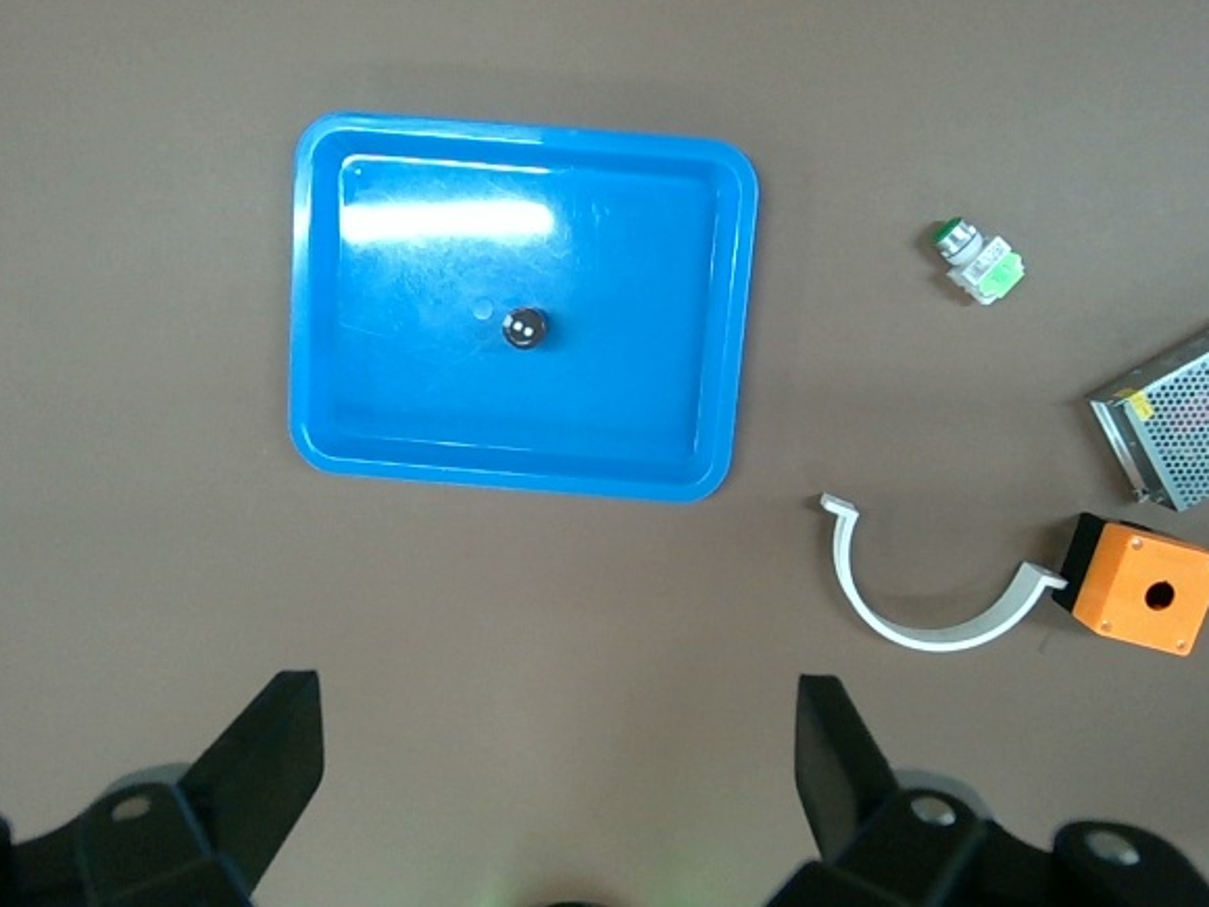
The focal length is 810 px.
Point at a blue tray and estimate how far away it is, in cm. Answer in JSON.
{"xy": [438, 228], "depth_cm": 60.7}
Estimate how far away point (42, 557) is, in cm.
65.7
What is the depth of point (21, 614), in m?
0.665
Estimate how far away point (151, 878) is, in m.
0.086
